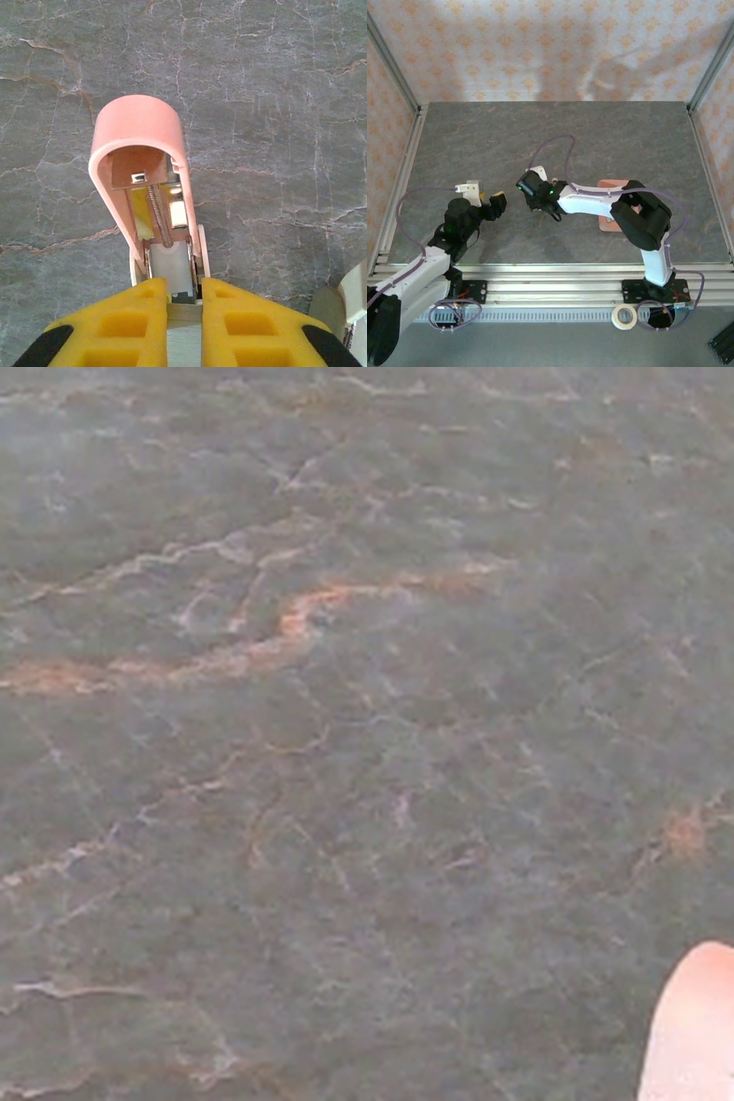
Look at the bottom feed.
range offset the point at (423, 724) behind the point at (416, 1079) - 8.4 centimeters
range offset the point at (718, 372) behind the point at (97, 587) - 28.7 centimeters
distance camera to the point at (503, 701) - 35.5 centimeters
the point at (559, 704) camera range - 36.5 centimeters
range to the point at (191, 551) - 34.8 centimeters
